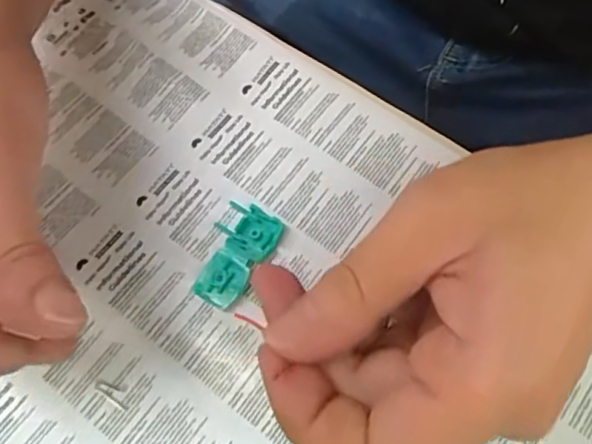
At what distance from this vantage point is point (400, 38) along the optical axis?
14.52 inches

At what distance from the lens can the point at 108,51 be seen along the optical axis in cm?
28.4

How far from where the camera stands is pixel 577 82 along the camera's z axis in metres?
0.322

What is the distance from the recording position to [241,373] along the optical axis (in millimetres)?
232

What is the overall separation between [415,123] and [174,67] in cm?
11.9

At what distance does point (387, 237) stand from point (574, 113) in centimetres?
23.0

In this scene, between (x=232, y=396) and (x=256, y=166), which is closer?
(x=232, y=396)

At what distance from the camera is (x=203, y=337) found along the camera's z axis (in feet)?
0.780

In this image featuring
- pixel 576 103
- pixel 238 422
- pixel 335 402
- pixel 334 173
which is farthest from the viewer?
pixel 576 103

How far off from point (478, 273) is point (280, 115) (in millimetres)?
143

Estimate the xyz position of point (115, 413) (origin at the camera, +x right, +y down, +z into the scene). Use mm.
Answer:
(-66, 71, 233)

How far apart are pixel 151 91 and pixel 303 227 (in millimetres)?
101

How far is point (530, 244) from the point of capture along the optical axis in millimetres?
148

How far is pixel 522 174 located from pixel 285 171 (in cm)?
11.6

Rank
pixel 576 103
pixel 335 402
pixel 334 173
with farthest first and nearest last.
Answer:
pixel 576 103 → pixel 334 173 → pixel 335 402

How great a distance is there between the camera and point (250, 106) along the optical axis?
0.269 m

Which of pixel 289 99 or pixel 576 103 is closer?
pixel 289 99

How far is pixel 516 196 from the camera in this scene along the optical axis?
156mm

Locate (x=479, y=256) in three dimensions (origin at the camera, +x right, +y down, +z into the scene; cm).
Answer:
(5.0, 0.9, 15.1)

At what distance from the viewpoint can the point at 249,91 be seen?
0.272 meters

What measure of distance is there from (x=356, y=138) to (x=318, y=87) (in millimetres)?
33

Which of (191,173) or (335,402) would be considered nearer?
(335,402)

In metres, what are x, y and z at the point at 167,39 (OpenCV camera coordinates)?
(-0.062, -0.091, 0.285)
